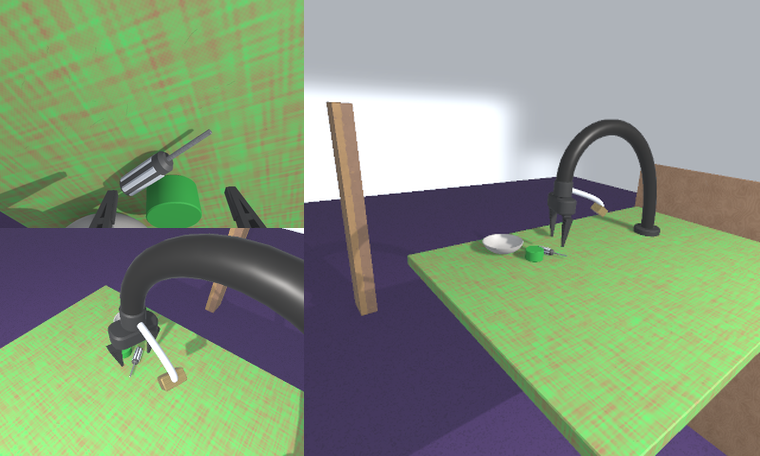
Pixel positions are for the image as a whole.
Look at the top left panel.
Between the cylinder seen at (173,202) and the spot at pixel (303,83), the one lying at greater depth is the cylinder seen at (173,202).
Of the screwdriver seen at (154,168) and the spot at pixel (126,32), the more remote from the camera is the screwdriver seen at (154,168).
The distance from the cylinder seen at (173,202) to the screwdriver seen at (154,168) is 4 centimetres.
